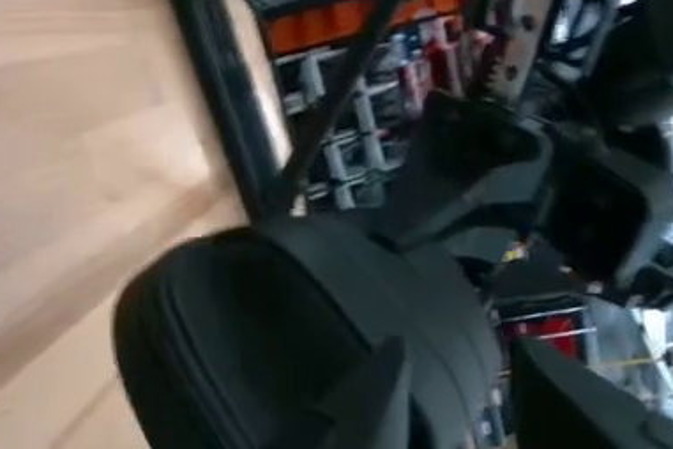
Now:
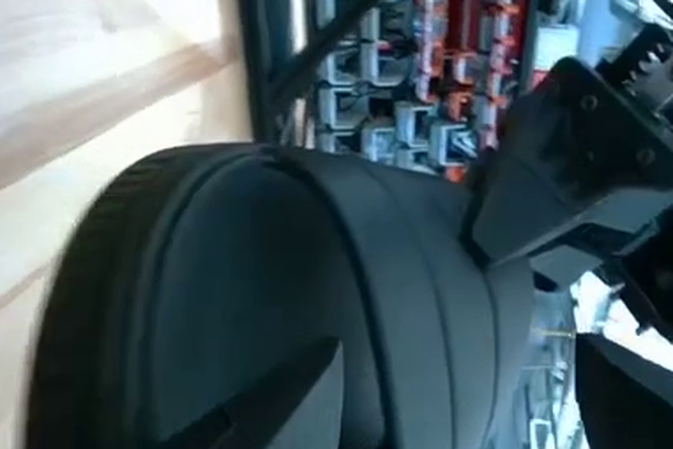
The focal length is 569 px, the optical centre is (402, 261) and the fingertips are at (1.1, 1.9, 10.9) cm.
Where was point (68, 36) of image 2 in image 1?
[81, 215]
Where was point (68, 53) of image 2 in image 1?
[84, 229]
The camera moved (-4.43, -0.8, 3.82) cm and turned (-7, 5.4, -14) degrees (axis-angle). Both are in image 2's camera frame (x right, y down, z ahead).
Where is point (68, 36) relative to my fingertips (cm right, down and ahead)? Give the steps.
Same point in image 1: (81, 215)
Lens distortion: small
Without the rotation = (81, 215) rotated by (7, -5.4, 14) degrees = (28, 49)
Parallax in x = 28 - 68 = -40 px
Pixels from centre = 28 - 402 = -374 px
Depth = (focal length * move right - pixels from centre * move ahead) / parallax = (569 * (-4.43) - (-374) * 3.82) / (-40) = (-2520.67 - (-1428.68)) / (-40) = -1091.99 / (-40) = 27.3 cm
Right of the camera: about -16.3 cm
Down from the camera: about -10.9 cm
Offset = (right, down, depth) - fingertips = (-16.3, -10.9, 27.3) - (1.1, 1.9, 10.9) = (-17.4, -12.8, 16.4) cm
Would the fingertips close on that exact spot? no
